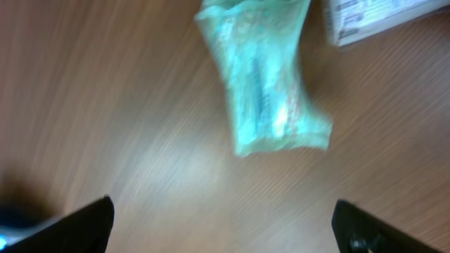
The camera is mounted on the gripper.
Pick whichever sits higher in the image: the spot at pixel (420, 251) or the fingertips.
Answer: In the image, the fingertips appear higher than the spot at pixel (420, 251).
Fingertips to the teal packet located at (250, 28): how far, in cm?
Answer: 12.7 centimeters from the fingertips.
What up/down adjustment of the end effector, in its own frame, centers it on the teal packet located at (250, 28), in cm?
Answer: It's 6.7 centimeters up.
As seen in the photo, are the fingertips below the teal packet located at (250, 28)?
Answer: Yes.
